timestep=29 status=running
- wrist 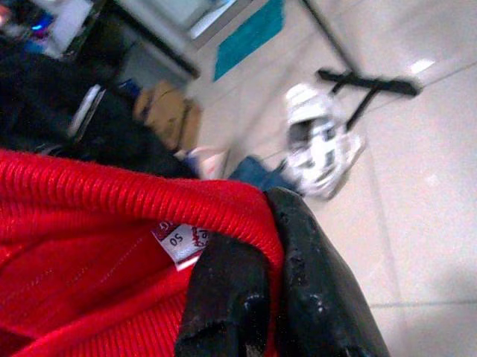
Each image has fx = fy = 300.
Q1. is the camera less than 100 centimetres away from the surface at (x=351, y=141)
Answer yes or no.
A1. Yes.

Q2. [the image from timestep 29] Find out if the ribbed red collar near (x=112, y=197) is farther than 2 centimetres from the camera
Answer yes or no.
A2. Yes.

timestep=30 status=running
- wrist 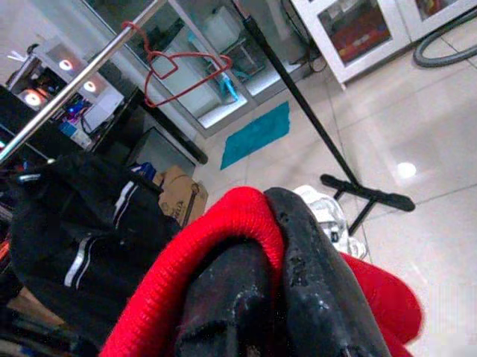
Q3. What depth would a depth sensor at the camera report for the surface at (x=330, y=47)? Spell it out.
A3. One hundred forty-one centimetres.

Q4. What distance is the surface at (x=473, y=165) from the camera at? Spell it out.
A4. Ninety centimetres.

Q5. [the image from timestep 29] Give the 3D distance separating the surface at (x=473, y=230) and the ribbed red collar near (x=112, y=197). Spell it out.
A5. Seventy-seven centimetres.

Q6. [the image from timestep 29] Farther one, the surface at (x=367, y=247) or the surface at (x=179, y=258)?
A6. The surface at (x=367, y=247).

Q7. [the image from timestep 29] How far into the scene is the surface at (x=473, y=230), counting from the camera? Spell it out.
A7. Sixty-two centimetres.

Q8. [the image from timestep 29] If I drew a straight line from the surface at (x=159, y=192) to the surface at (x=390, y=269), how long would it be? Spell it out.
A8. Seventy-seven centimetres.

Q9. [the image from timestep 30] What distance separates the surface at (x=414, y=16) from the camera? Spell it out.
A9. One hundred twenty-nine centimetres.

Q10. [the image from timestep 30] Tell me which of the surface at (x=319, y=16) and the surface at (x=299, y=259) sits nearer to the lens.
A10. The surface at (x=299, y=259).

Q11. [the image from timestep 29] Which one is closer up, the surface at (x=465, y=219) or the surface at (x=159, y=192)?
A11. The surface at (x=159, y=192).

